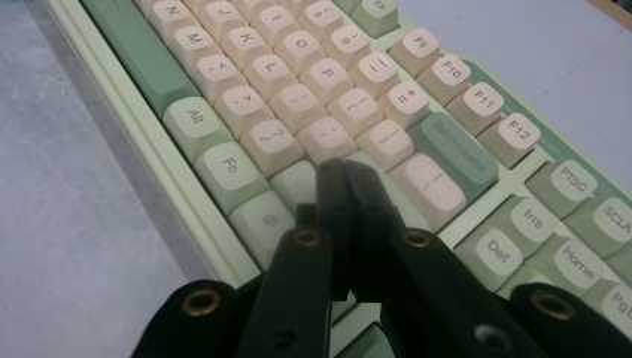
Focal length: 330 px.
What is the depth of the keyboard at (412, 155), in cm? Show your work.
Physical size ≈ 20.1 cm
Endpoints: (119, 118), (611, 181)
Size in the image = √((611 - 119)² + (181 - 118)²) = 496 px
Distance from the camera = focal length · physical size / size in the image = 330 · 20.1 / 496 = 13.4 cm
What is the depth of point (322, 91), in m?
0.13
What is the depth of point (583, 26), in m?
0.27
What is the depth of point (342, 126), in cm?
12.9
